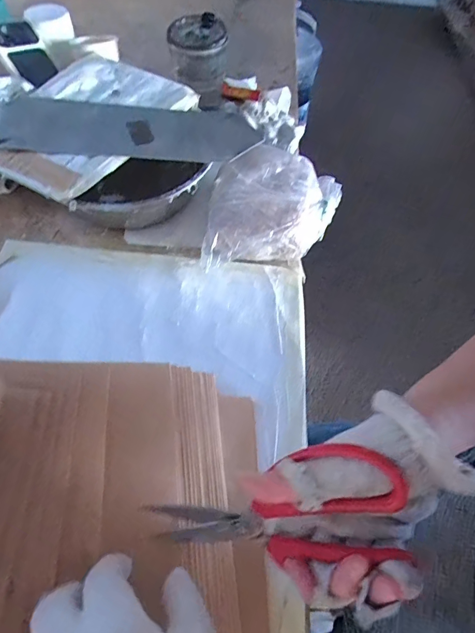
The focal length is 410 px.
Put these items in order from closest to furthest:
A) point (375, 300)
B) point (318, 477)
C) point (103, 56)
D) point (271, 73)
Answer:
point (318, 477) < point (103, 56) < point (271, 73) < point (375, 300)

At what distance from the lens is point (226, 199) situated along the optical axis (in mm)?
481

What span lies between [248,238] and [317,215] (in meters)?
0.093

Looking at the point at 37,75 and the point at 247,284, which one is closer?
the point at 247,284

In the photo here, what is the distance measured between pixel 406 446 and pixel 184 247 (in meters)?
0.364

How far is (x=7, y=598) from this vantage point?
258 mm

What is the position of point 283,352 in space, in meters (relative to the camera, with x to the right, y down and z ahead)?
(0.050, 0.039, 0.447)

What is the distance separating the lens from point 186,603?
26.0 cm

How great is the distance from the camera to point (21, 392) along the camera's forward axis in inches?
11.96

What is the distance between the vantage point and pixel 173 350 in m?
0.444

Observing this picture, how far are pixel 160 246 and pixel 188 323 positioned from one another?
0.121m

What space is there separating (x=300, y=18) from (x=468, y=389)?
5.127 ft

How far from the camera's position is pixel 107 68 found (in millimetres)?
582

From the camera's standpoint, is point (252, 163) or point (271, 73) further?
point (271, 73)

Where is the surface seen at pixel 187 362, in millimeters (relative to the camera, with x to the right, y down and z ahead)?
(-53, 49, 437)

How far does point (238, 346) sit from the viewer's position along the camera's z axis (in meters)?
0.446

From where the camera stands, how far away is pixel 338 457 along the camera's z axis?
240 mm

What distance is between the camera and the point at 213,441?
0.377 meters

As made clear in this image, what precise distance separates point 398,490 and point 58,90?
598mm

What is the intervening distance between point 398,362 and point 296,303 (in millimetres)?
1138

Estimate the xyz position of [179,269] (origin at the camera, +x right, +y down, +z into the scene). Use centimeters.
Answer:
(-7.0, -5.7, 49.7)

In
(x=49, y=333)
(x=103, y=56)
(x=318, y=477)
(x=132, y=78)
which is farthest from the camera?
(x=103, y=56)

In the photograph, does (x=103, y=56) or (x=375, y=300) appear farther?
(x=375, y=300)
